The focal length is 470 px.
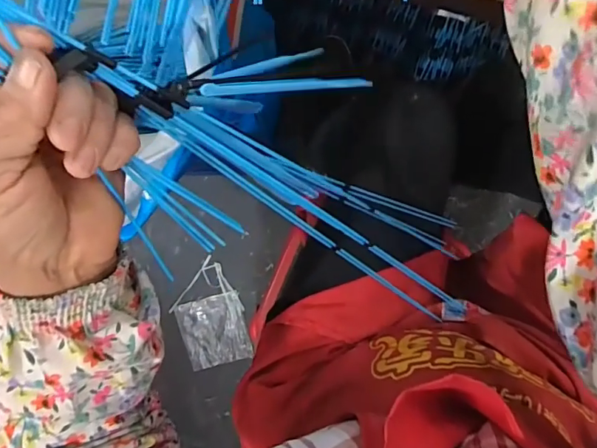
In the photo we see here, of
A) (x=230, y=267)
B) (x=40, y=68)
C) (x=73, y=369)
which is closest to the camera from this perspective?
(x=40, y=68)

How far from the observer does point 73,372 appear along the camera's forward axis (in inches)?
9.82

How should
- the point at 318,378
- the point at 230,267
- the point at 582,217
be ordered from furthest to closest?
the point at 230,267
the point at 318,378
the point at 582,217

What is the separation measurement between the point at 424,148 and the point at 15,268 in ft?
1.196

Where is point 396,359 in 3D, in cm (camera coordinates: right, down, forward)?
(8.7, 12.1, 41.7)

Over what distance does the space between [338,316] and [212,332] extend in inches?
28.98

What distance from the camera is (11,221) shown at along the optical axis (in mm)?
199

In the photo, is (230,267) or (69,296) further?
(230,267)

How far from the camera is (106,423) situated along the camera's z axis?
1.048ft

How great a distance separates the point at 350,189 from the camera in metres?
0.390

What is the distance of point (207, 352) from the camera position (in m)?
1.137

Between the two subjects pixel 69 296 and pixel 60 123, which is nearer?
pixel 60 123

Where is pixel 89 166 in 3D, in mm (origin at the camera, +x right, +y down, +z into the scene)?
(-95, -26, 214)

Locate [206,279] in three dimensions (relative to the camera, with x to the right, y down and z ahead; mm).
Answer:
(-218, 132, 1112)

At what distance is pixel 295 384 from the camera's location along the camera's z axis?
461 millimetres

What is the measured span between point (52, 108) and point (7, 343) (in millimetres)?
130

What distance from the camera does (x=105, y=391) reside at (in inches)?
11.73

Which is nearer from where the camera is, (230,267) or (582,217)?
(582,217)

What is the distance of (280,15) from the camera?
3.074 ft

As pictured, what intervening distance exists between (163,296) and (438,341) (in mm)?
796

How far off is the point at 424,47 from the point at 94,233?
888mm

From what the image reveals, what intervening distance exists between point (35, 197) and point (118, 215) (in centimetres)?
4.8

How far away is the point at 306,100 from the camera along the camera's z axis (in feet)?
2.504
